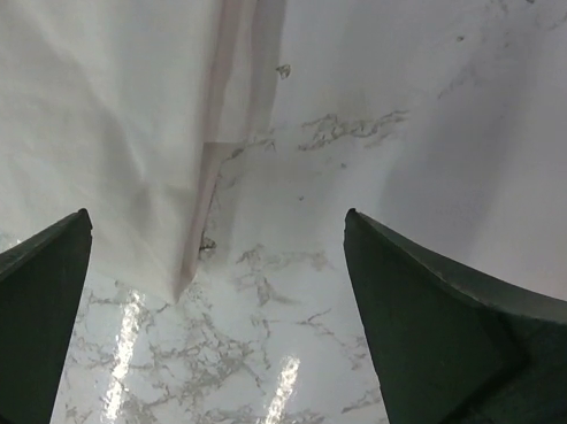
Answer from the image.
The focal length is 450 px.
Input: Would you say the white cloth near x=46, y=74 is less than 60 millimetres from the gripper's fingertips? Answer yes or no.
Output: No.
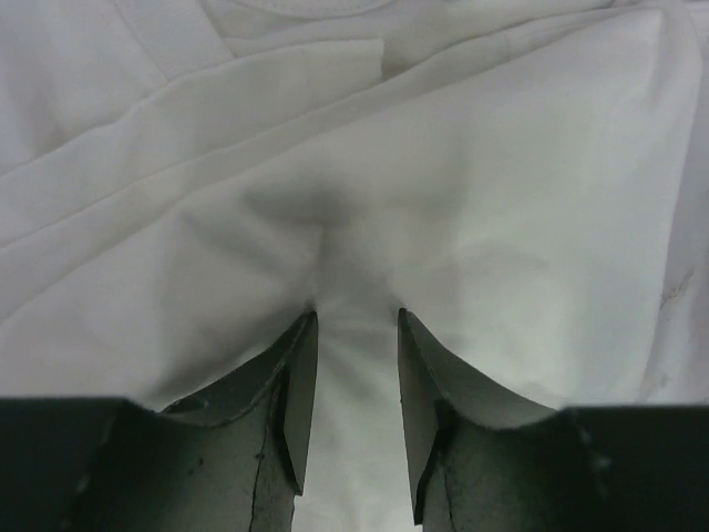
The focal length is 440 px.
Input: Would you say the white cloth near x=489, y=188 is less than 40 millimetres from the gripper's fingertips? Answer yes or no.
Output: No.
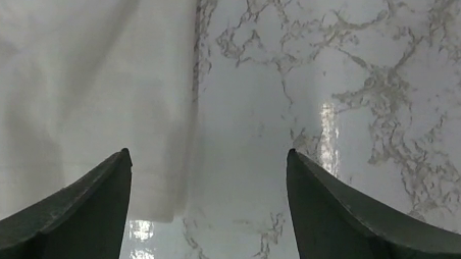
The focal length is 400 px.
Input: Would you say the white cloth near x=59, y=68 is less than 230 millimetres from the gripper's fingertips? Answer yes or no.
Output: Yes.
